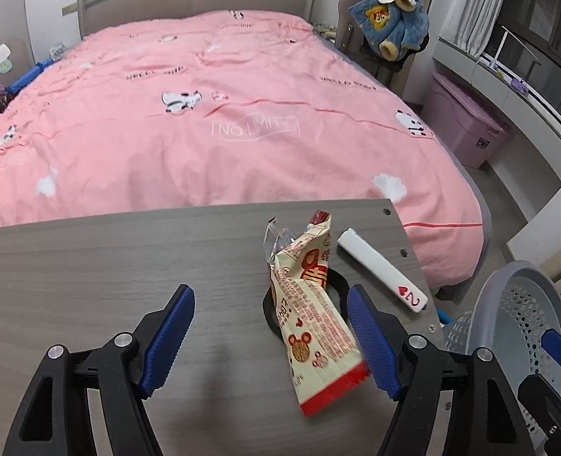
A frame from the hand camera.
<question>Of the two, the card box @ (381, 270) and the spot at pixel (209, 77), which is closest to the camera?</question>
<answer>card box @ (381, 270)</answer>
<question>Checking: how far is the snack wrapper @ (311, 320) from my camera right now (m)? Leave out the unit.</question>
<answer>0.116</answer>
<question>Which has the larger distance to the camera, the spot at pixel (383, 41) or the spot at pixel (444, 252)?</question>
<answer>spot at pixel (383, 41)</answer>
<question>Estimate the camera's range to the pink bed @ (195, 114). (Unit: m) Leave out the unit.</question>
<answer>0.401</answer>
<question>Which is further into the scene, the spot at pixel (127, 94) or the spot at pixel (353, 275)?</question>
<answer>spot at pixel (127, 94)</answer>
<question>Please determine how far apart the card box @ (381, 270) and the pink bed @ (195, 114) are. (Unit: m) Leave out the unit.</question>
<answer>0.394</answer>
